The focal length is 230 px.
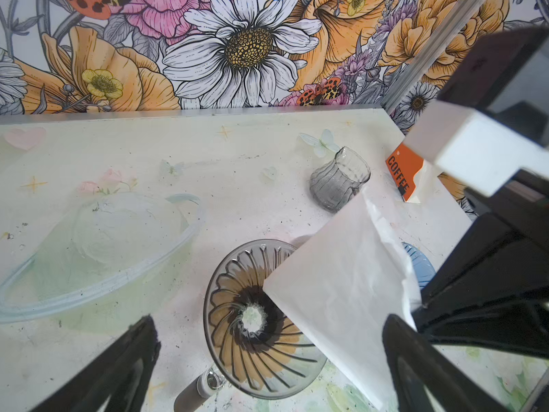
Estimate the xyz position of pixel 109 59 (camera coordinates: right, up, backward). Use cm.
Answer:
(-29.0, 24.1, -39.4)

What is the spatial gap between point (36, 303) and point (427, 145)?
0.422m

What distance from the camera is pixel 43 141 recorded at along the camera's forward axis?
0.379 meters

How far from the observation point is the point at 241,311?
238mm

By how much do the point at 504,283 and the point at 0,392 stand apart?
43.8cm

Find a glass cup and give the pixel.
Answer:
(338, 179)

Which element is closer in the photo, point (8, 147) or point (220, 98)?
point (8, 147)

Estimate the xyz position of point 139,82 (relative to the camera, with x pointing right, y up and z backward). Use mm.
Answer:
(-267, 228, -446)

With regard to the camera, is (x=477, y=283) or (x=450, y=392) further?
(x=477, y=283)

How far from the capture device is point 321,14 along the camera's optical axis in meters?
0.479

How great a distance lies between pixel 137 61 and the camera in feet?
1.358

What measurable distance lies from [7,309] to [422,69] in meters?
1.035

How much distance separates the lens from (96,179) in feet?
1.234

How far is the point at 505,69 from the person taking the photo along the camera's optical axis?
0.228 ft

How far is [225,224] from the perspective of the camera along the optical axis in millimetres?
409

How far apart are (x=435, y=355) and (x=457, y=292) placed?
69mm

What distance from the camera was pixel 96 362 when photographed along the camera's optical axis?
71 mm

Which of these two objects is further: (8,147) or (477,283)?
(8,147)
